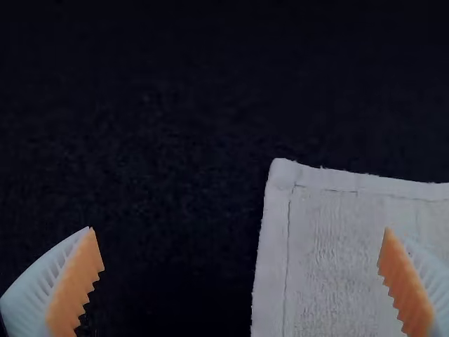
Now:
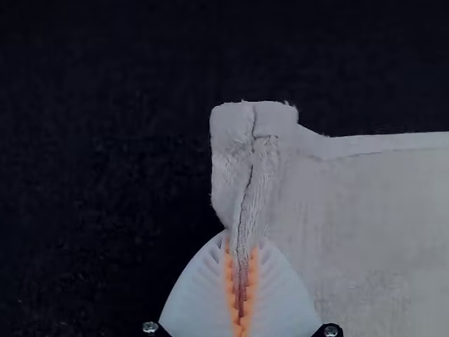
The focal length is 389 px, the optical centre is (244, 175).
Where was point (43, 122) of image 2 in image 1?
[215, 128]
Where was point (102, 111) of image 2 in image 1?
[277, 130]
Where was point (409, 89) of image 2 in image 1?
out of view
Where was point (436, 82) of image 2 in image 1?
out of view
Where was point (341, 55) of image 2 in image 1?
out of view
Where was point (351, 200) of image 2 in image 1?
out of view
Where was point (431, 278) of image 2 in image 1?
out of view
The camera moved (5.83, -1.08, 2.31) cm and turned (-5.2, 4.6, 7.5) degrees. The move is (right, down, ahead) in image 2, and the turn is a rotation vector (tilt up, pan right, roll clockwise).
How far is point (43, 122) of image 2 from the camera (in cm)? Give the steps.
Match in image 1: (215, 128)
Lens distortion: too large to triangulate
Depth ≈ 14.9 cm
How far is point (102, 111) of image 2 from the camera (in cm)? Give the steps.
Match in image 1: (277, 130)
Lens distortion: too large to triangulate
Depth ≈ 15.5 cm
